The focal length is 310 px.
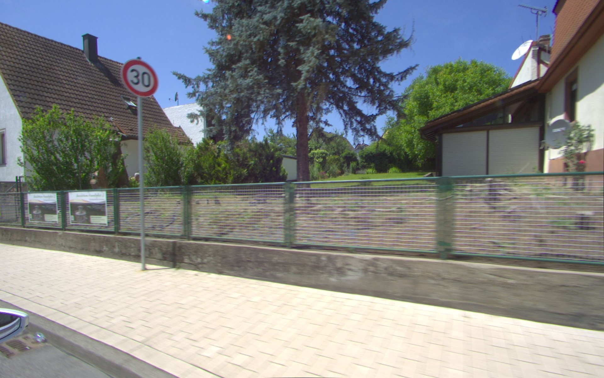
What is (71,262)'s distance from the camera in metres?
6.02

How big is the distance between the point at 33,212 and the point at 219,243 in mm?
6335

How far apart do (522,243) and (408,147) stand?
24.0 meters

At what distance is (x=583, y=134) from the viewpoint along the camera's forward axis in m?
8.35

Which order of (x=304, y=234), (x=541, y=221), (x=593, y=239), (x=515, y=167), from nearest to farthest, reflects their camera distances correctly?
(x=593, y=239) < (x=541, y=221) < (x=304, y=234) < (x=515, y=167)

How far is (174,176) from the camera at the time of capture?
44.0ft

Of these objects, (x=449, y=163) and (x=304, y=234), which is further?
(x=449, y=163)

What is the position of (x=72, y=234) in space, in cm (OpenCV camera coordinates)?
(-515, 85, 693)

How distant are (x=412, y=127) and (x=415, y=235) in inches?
933

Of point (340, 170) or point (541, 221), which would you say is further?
point (340, 170)

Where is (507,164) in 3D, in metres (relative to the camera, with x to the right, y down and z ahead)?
(9.04, -1.30, 13.61)

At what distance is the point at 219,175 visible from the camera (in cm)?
1420

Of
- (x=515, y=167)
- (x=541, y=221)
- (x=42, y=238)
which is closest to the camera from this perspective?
(x=541, y=221)

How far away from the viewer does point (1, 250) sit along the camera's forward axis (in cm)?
740

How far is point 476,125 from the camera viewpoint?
16.3 meters

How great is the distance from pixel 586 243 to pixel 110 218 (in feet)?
26.0

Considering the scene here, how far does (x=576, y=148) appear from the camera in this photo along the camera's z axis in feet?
27.7

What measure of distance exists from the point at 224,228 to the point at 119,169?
7460 millimetres

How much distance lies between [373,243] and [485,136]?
41.6 feet

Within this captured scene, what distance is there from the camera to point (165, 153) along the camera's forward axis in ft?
43.2

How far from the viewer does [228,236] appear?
207 inches

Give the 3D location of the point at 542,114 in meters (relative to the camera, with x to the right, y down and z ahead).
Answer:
(10.16, -3.24, 13.07)

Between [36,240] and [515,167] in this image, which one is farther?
[515,167]
